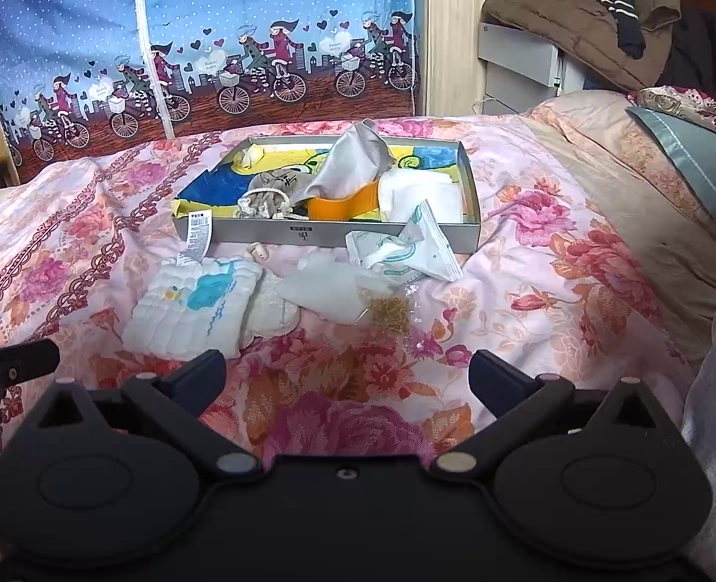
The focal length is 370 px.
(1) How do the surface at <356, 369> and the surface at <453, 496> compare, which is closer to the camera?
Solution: surface at <453, 496>
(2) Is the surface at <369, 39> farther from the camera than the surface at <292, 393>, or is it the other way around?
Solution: surface at <369, 39>
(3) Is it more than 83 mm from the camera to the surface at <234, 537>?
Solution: No
